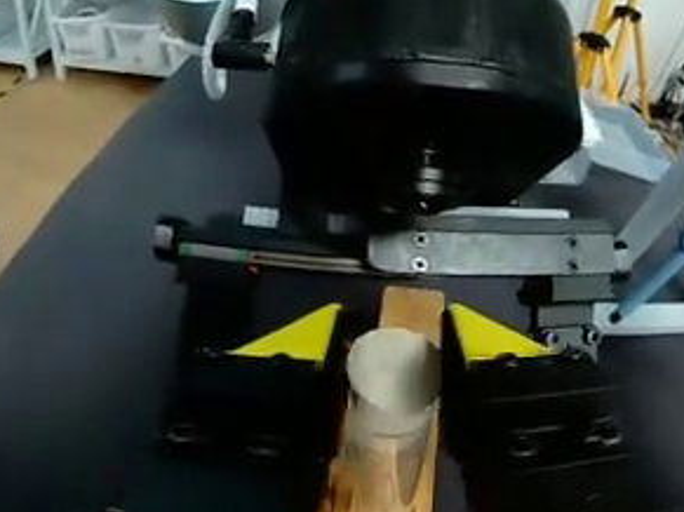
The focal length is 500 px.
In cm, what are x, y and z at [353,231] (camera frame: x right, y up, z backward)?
(0.3, 0.7, -14.2)

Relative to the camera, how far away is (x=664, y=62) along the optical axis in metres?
1.998

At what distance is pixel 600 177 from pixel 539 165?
0.485 metres

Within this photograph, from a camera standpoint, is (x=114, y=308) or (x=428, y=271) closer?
(x=428, y=271)

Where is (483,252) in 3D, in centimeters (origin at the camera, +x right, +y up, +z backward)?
(3.9, 0.0, -13.4)

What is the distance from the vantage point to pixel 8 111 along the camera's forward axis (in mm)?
1904

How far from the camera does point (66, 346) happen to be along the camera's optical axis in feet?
1.123

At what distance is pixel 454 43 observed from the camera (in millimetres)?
74

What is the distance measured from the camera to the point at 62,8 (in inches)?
75.96

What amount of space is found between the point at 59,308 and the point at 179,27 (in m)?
0.247

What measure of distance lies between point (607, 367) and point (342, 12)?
361 mm

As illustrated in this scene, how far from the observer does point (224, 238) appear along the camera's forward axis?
149mm

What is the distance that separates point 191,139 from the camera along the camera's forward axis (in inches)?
21.09

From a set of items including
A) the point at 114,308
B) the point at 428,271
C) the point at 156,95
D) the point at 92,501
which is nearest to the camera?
the point at 428,271

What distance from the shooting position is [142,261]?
408 millimetres

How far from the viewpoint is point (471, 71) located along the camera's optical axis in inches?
2.87

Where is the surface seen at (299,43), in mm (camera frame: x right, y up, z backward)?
(-8, 39, -85)

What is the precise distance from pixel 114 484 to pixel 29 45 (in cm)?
254.0

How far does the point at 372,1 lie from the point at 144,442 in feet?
1.034

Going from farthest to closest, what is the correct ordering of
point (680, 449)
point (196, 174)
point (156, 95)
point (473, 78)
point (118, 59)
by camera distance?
point (118, 59) > point (156, 95) > point (196, 174) > point (680, 449) > point (473, 78)

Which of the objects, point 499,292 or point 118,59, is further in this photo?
point 118,59

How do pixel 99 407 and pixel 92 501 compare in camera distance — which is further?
pixel 99 407

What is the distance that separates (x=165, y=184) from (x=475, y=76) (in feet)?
1.496
